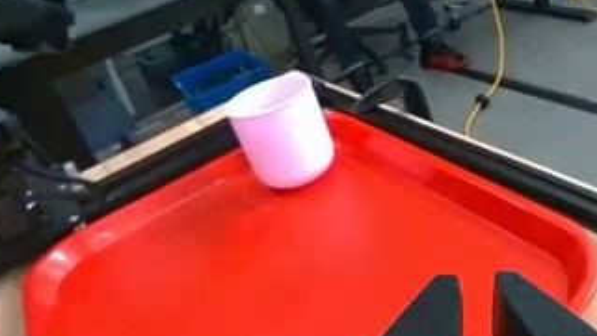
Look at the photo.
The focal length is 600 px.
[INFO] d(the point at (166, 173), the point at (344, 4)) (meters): 2.73
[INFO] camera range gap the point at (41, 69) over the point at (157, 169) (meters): 0.24
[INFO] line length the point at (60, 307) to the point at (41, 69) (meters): 0.52
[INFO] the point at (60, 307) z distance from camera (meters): 0.58
